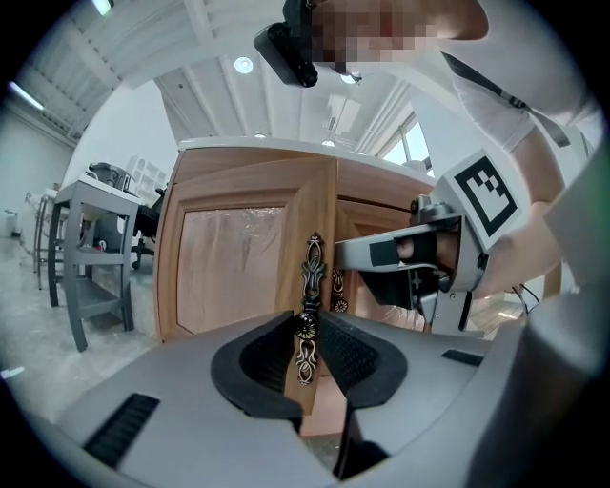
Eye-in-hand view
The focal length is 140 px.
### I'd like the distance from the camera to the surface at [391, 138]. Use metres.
4.168 metres.

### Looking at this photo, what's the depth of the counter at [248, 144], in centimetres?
23.3 centimetres.

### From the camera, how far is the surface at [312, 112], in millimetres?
4901 millimetres.

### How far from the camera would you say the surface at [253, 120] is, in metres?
5.454 metres.

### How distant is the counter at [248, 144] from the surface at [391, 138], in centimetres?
633.4 centimetres.

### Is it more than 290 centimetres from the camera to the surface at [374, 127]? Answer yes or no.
Yes.

